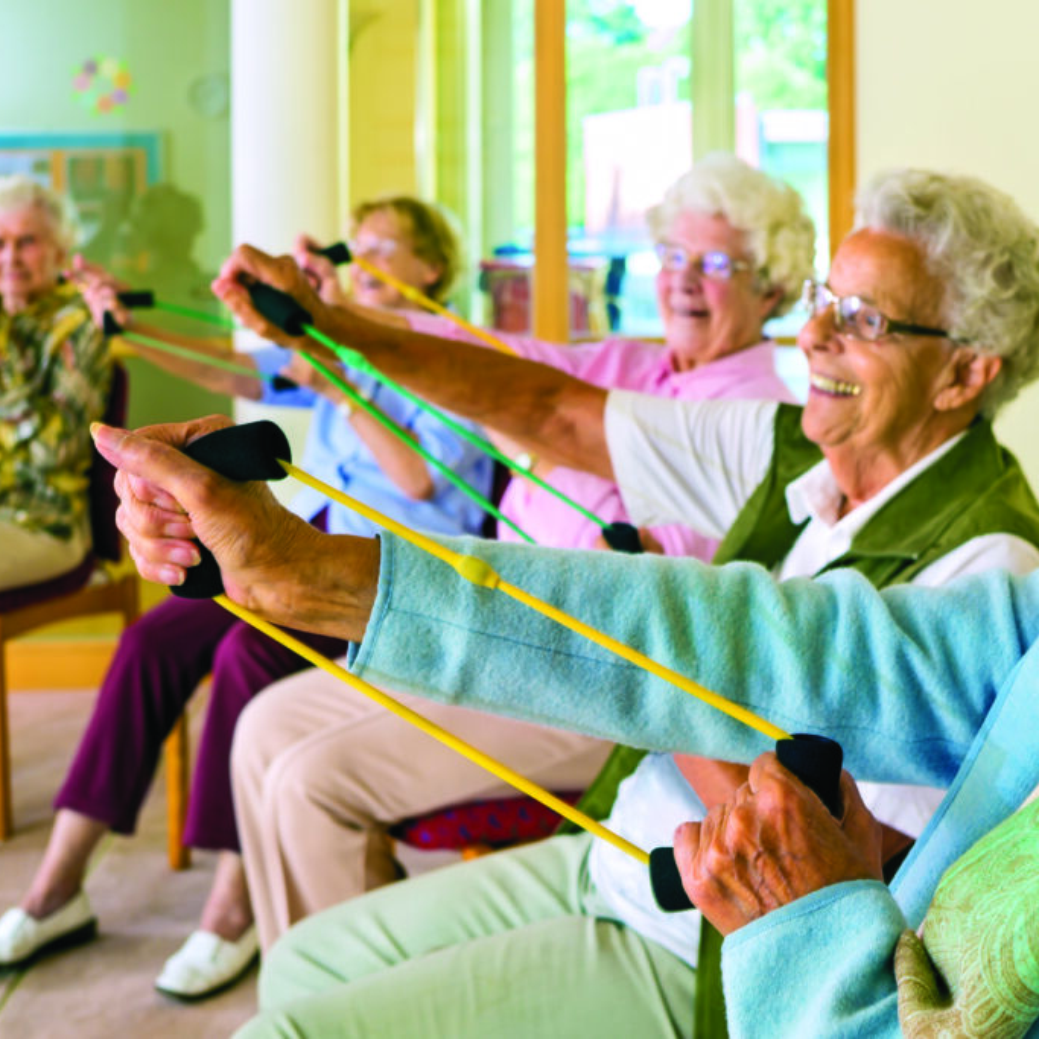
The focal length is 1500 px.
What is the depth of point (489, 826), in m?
2.092
